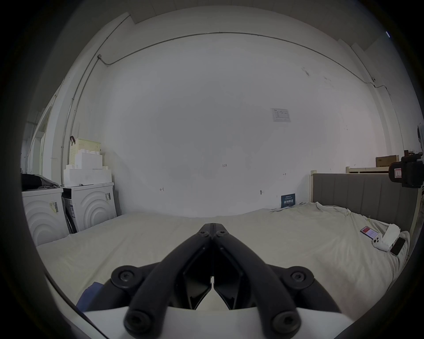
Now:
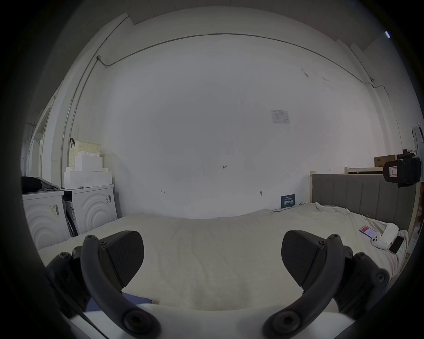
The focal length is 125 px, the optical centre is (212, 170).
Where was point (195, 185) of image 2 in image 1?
[194, 183]
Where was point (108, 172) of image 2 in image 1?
[108, 170]
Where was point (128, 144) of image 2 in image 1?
[128, 142]
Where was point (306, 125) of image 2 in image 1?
[307, 124]
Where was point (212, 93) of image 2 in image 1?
[212, 92]
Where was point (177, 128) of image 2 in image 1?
[177, 126]
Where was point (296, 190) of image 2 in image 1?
[297, 189]
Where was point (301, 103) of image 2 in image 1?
[302, 102]
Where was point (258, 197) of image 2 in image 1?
[258, 196]
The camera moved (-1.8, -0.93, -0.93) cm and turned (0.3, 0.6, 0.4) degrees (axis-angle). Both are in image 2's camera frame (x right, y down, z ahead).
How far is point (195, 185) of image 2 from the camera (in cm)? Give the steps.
Same point in image 1: (194, 183)
Lens distortion: small
With the camera's turn undone = (194, 183) rotated by (-0.3, -0.6, -0.4) degrees = (193, 184)
Shift in x = 193 - 195 = -2 px, too small to triangulate
Depth by eye: about 117.6 cm
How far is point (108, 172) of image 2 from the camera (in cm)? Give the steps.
Same point in image 1: (108, 170)
Lens distortion: too large to triangulate
Depth by eye: about 108.5 cm
